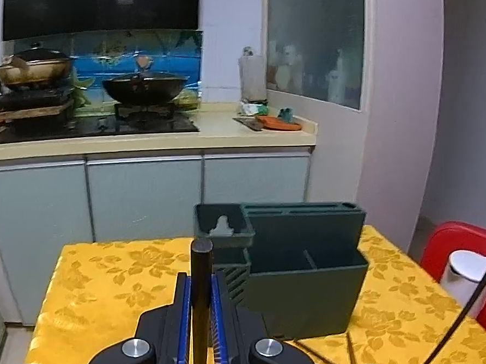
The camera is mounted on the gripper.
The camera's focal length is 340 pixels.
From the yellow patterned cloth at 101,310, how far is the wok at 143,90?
81.6 cm
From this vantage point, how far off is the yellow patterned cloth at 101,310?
44.6 cm
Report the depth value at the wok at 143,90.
106.8 cm
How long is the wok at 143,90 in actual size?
27.7 cm
